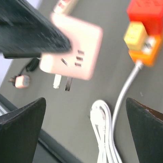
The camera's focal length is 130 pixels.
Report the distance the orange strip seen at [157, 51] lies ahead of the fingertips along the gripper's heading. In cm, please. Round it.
15
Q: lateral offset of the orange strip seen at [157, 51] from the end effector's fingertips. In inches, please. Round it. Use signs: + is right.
6
